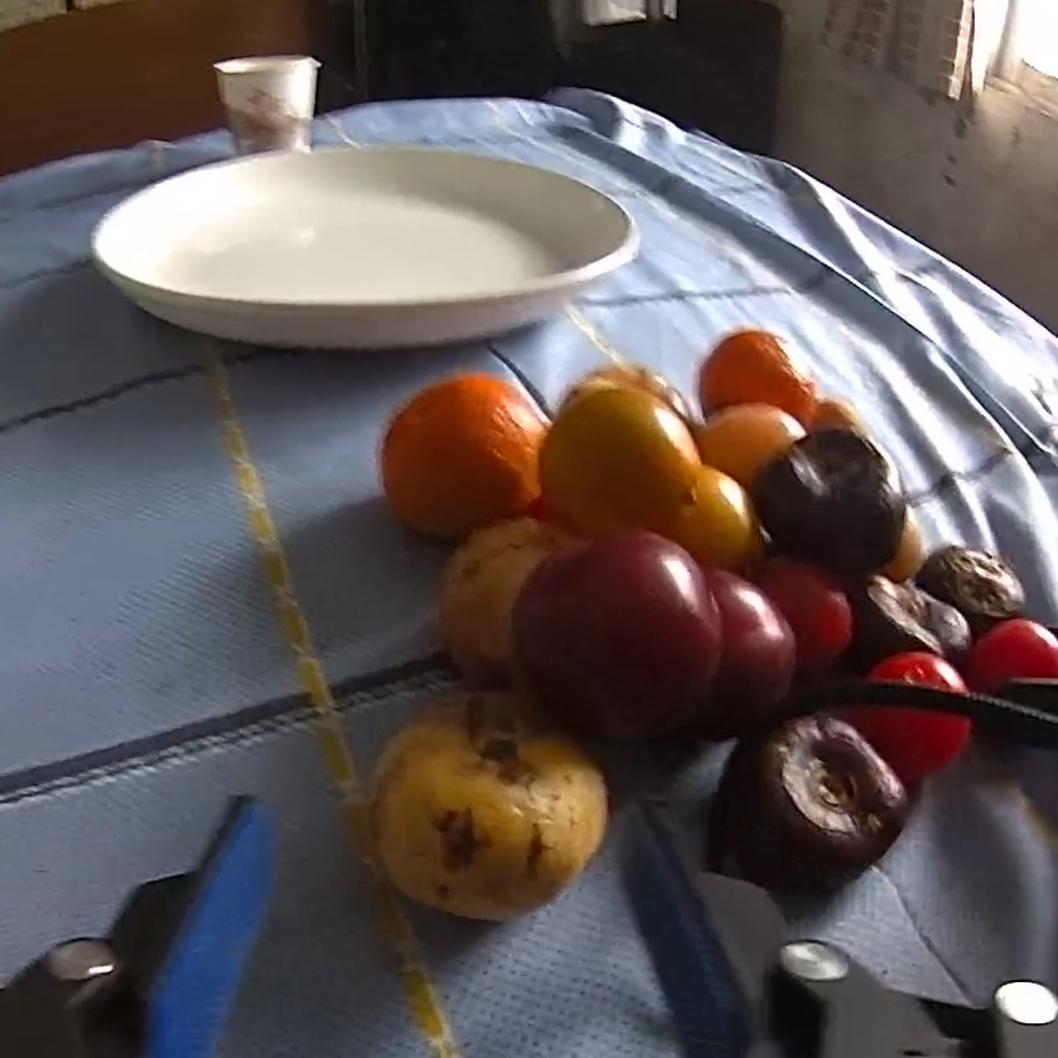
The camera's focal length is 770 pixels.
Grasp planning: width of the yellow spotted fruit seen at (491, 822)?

~4.2 cm

